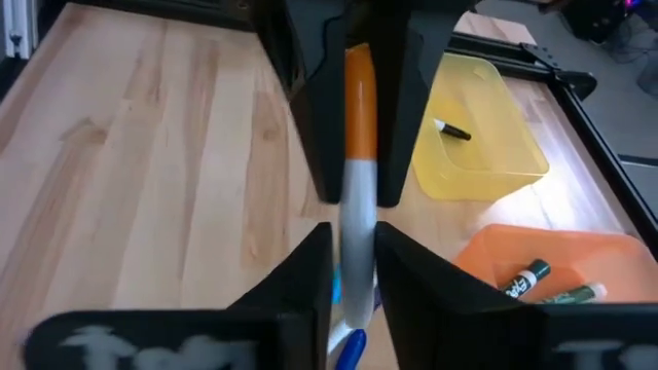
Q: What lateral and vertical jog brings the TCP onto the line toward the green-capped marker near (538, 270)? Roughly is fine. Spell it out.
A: Right twenty centimetres, then down fourteen centimetres.
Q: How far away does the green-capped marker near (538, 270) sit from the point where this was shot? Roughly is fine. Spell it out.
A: Thirty-three centimetres.
